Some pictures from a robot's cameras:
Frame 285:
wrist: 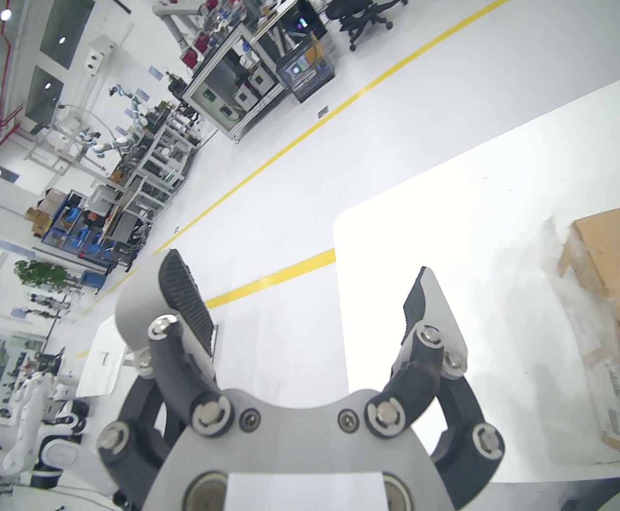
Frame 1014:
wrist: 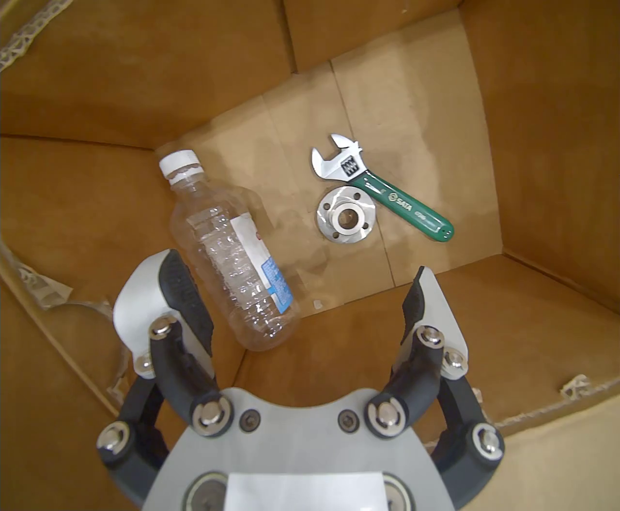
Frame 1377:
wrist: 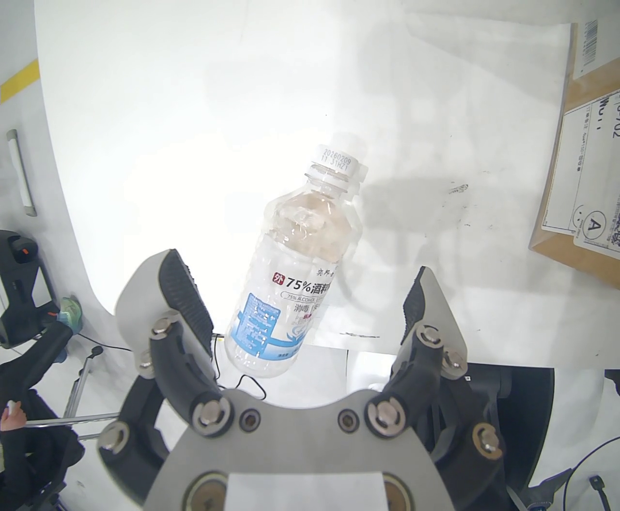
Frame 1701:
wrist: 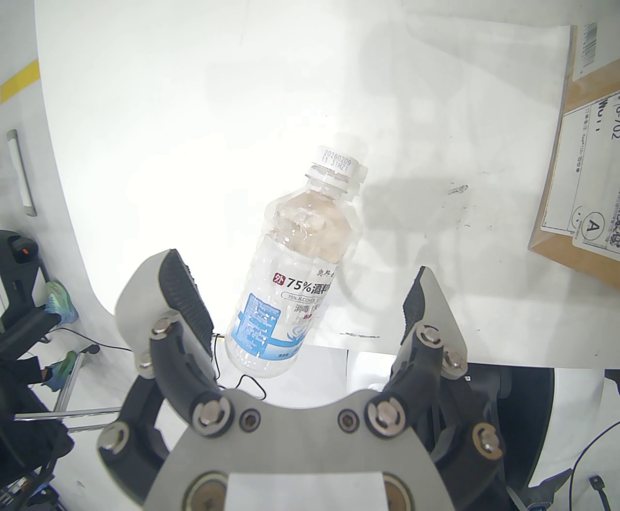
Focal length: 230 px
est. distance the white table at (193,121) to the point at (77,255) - 149 cm
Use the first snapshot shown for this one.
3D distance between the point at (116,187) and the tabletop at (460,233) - 547 cm
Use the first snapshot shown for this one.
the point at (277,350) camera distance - 141 cm
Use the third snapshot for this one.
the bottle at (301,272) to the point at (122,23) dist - 29 cm
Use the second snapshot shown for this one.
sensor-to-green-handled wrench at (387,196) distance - 21 cm
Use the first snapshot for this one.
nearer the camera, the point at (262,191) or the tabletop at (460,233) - The tabletop at (460,233)
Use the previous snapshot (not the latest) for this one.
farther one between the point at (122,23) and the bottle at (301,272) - The point at (122,23)
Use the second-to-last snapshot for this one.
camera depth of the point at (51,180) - 110 cm
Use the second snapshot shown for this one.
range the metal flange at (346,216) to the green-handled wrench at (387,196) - 4 cm
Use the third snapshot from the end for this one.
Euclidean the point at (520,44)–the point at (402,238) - 17 cm
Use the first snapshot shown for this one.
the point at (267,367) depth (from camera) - 141 cm
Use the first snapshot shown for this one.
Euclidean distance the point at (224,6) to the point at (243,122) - 127 cm
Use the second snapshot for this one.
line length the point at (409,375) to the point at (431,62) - 25 cm
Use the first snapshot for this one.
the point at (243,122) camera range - 300 cm
